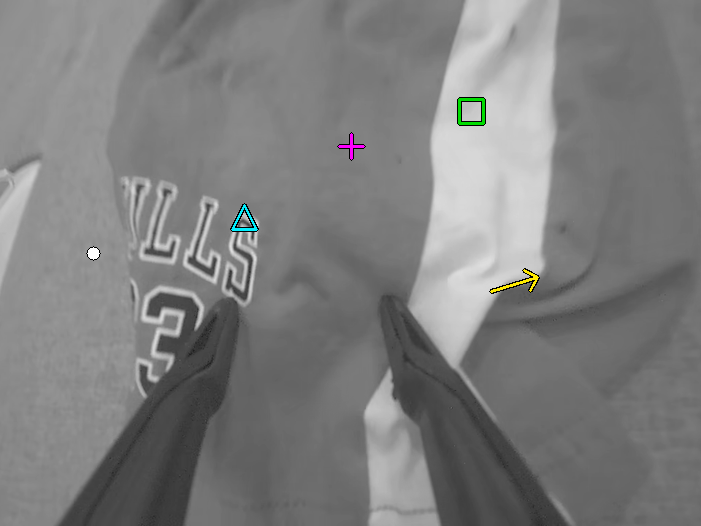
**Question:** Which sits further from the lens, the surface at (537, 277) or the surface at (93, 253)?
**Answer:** The surface at (93, 253)

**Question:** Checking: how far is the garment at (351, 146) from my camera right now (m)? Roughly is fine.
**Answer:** 0.11 m

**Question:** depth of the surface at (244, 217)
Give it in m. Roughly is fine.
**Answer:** 0.11 m

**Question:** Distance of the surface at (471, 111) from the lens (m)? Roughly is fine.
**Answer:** 0.12 m

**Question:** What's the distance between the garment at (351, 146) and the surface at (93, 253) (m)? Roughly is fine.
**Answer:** 0.12 m

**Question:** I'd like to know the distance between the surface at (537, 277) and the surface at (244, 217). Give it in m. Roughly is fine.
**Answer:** 0.09 m

